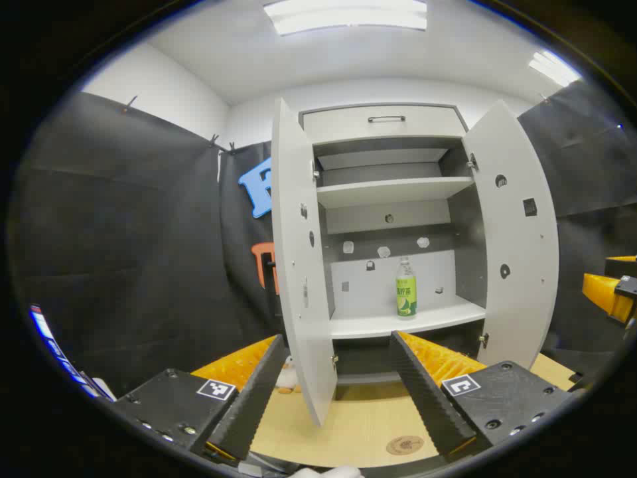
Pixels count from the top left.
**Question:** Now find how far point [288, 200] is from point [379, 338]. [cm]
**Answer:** About 67.9 centimetres.

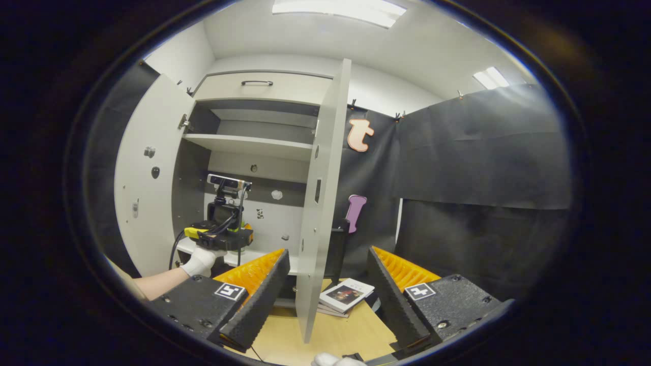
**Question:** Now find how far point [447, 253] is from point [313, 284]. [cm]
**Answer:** About 84.0 centimetres.

